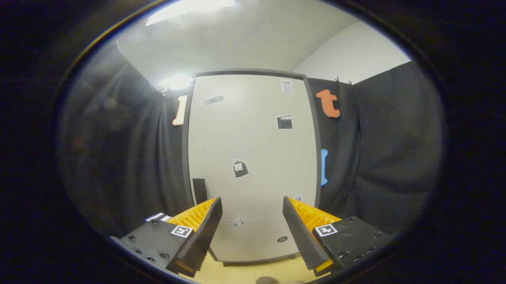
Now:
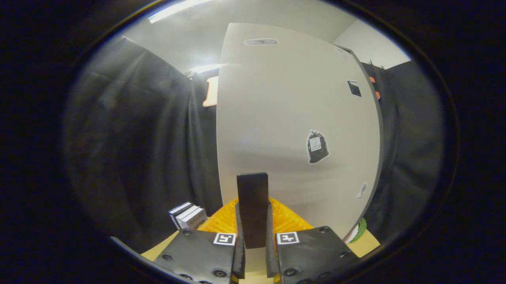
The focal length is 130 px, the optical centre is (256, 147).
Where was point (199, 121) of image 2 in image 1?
[169, 139]
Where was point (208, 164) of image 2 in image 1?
[176, 179]
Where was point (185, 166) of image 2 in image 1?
[156, 180]
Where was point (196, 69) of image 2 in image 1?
[170, 85]
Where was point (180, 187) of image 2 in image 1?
[153, 198]
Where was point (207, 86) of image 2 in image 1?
[177, 104]
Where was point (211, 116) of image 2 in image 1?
[179, 136]
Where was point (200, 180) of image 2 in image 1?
[170, 194]
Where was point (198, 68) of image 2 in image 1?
[172, 84]
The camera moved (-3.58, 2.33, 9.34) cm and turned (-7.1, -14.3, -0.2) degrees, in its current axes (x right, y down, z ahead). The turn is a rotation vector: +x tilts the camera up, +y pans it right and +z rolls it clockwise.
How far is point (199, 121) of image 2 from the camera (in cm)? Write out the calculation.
In image 1: (169, 139)
Lens distortion: too large to triangulate
Depth: about 82.5 cm
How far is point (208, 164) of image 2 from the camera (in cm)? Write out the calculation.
In image 1: (176, 179)
Lens distortion: too large to triangulate
Depth: about 79.2 cm
